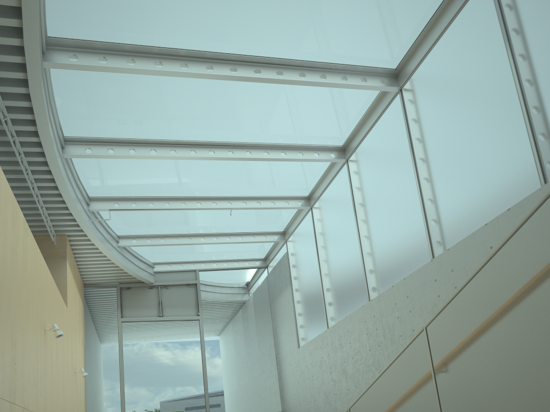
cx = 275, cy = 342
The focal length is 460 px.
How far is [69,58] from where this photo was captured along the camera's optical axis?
5.02 metres

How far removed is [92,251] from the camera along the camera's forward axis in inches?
365

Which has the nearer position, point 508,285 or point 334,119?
point 508,285

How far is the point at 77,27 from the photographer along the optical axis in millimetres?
4791

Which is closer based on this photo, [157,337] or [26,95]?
[26,95]

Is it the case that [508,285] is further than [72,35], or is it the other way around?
[72,35]

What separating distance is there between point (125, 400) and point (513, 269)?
9.71m

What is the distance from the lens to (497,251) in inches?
107

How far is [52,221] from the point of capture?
7.83 metres

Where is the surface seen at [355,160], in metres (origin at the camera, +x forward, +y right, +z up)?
(7.61, 1.34, 3.03)

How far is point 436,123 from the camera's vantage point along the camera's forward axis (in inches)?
221

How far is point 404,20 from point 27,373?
589 centimetres

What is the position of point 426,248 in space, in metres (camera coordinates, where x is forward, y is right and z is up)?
(5.90, 1.95, 1.21)

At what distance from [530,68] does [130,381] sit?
954 centimetres

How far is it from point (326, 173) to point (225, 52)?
11.6 feet

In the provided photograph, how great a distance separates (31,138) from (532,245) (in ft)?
19.0

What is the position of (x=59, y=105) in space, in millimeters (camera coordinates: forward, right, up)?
(5843, -2761, 3038)

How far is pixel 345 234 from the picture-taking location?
26.4ft

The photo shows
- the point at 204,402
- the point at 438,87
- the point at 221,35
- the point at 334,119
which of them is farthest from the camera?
the point at 204,402

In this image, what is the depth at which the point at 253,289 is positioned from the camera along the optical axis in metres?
12.4

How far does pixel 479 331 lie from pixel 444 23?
4.48 metres

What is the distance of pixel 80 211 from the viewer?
7545 millimetres

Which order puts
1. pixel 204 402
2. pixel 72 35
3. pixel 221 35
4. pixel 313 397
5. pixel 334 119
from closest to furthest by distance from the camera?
pixel 72 35 < pixel 221 35 < pixel 334 119 < pixel 313 397 < pixel 204 402
